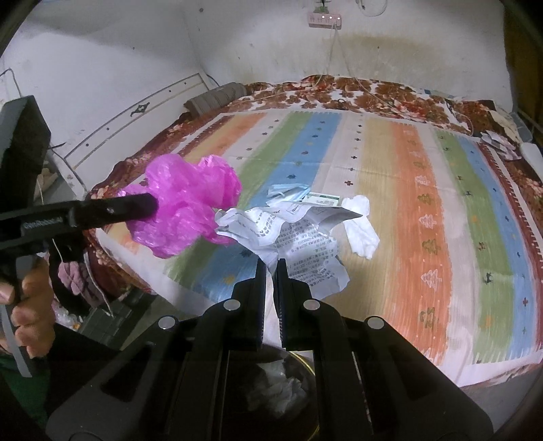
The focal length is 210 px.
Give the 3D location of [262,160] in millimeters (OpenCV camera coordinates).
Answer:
(-19, -157, 596)

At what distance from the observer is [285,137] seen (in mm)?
678

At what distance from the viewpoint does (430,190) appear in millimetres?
392

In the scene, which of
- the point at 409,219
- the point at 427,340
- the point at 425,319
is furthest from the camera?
the point at 409,219

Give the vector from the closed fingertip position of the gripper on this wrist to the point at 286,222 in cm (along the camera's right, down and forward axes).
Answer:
(1.0, -3.2, 0.7)

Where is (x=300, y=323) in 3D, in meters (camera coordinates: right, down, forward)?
(0.012, 0.042, 0.072)

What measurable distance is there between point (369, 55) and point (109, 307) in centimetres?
174.3

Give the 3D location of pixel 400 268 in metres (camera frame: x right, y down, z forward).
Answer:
(0.217, 0.089, 0.289)

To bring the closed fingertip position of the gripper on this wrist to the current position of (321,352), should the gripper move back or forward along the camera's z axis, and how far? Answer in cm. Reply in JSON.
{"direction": "back", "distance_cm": 7.6}

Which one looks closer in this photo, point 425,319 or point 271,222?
point 271,222

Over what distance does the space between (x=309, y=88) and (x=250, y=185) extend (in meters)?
0.86

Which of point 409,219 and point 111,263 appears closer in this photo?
point 409,219

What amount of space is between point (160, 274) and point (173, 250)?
12.58 inches

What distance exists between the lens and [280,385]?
0.37 m

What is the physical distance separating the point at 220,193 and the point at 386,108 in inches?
38.02

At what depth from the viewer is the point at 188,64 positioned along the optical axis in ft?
3.76

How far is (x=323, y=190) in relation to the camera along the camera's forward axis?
45.8cm

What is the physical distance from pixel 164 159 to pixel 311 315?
15.3 cm

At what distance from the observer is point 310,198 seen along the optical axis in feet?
1.36

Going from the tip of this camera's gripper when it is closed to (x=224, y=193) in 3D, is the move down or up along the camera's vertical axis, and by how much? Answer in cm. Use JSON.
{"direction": "up", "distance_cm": 5.3}

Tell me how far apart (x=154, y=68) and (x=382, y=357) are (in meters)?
1.55

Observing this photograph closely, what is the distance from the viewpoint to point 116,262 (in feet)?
1.83

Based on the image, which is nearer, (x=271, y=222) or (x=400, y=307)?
(x=271, y=222)

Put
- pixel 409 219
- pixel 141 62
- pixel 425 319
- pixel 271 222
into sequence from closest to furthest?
1. pixel 271 222
2. pixel 425 319
3. pixel 409 219
4. pixel 141 62

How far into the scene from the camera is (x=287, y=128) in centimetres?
72.7

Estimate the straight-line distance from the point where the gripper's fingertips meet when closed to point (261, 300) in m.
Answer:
0.05

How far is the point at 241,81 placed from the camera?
4.088 ft
